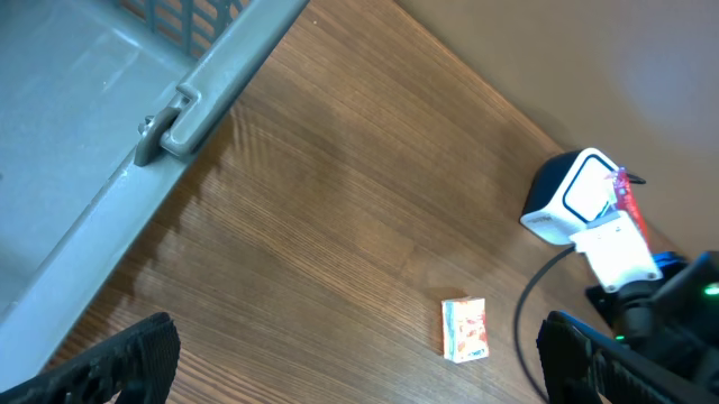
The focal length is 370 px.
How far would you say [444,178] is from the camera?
0.497 meters

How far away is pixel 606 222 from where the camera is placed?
38.8cm

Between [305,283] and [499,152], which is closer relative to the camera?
[305,283]

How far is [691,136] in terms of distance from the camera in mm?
474

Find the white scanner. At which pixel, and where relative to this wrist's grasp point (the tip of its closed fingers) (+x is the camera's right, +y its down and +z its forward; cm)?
(573, 201), offset (28.8, -3.6, 39.5)

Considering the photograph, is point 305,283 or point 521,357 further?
point 521,357

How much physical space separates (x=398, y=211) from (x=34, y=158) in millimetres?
369

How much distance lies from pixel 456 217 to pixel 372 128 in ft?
0.542

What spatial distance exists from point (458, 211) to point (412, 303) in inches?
5.52

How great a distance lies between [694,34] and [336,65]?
1.265 feet

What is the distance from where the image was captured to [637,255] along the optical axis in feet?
1.225

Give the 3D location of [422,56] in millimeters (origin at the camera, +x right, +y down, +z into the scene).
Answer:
(87, -207, 513)

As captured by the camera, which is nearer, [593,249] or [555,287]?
[593,249]

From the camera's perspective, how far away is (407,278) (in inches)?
17.89

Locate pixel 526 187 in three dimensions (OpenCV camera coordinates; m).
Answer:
(0.250, -0.023, 0.551)

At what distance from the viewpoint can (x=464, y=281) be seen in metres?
0.486

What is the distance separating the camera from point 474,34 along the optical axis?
49.8 cm

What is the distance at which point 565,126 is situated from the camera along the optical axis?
55.9cm
